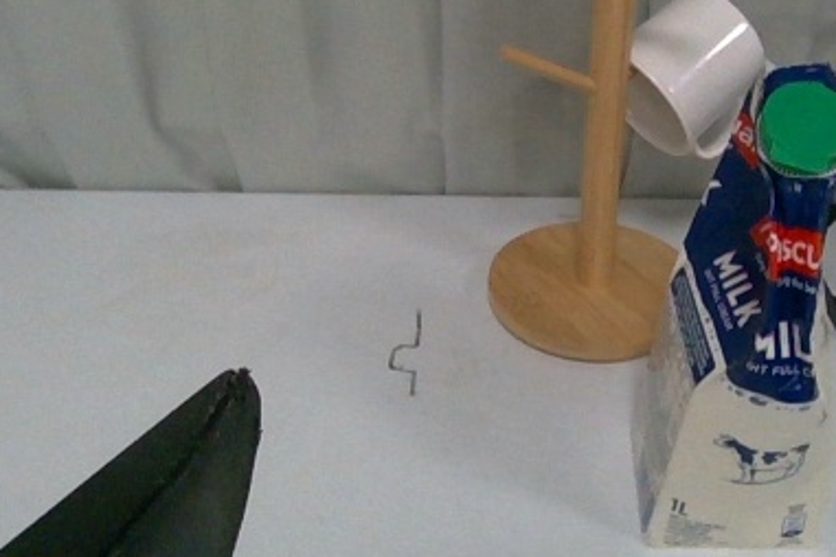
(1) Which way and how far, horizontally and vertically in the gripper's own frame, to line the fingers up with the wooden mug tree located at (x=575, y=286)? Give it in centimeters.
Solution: The gripper should go 2.5 cm right and 23.6 cm down.
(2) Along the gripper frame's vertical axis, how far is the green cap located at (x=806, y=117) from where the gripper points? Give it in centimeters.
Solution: For the arm to point straight at the green cap located at (x=806, y=117), its up/down shift in gripper coordinates is 5.3 cm down.
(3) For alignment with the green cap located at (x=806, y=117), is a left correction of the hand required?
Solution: No
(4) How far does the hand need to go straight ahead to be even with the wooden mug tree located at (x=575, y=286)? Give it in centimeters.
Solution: About 34.5 cm along the axis.
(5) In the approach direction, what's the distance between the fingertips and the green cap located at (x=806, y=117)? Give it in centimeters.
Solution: Approximately 18.7 cm.
